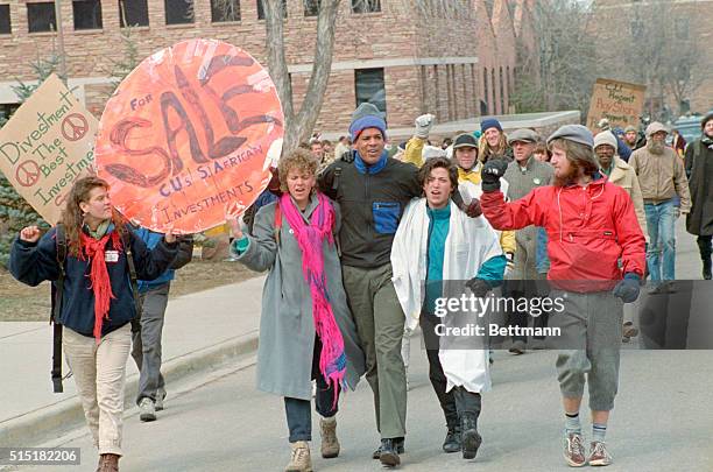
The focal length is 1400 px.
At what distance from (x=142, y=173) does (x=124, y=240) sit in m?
0.46

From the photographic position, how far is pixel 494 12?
5803cm

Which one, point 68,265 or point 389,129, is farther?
point 389,129

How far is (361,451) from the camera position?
805 cm

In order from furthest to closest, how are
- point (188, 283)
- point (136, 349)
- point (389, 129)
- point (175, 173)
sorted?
point (389, 129) > point (188, 283) > point (136, 349) > point (175, 173)

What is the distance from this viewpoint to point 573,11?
63250mm

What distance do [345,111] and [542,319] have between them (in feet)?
123

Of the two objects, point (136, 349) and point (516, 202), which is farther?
point (136, 349)

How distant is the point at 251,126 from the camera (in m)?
7.19

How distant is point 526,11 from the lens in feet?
208

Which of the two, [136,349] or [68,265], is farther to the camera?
[136,349]

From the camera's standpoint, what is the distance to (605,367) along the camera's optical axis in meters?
7.19

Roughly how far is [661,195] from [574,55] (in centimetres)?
4888

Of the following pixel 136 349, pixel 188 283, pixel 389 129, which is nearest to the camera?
pixel 136 349

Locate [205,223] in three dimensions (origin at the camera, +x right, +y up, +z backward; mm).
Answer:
(-762, 65, -7055)

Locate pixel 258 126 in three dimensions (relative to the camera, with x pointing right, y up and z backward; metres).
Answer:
(-0.51, 0.56, -7.19)

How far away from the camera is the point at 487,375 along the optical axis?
299 inches

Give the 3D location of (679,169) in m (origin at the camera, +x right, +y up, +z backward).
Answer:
(3.43, 0.71, -14.84)

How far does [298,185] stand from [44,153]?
18.3ft

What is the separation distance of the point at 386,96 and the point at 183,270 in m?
24.7

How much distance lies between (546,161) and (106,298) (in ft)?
20.9

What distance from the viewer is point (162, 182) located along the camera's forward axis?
7.07 meters

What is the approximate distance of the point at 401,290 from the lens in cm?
749
